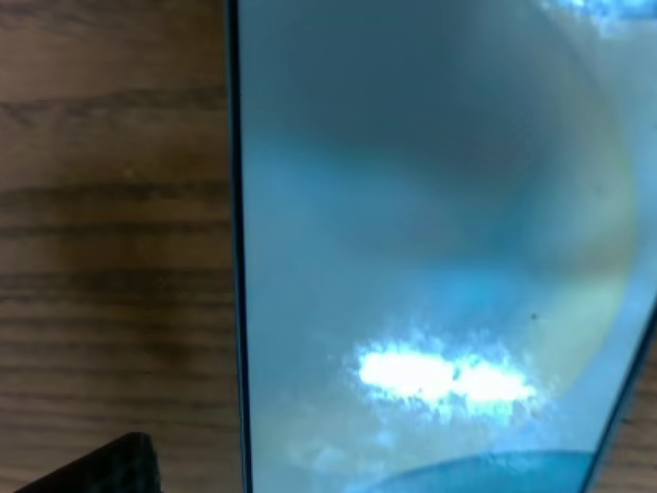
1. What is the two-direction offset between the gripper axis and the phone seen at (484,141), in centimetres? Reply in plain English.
To center the phone seen at (484,141) on the tool axis, the gripper moves 1.4 cm right and 5.7 cm up.
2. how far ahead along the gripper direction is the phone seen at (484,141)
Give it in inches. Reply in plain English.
The forward distance from the fingertips along the gripper's pointing direction to the phone seen at (484,141) is 0.5 in.
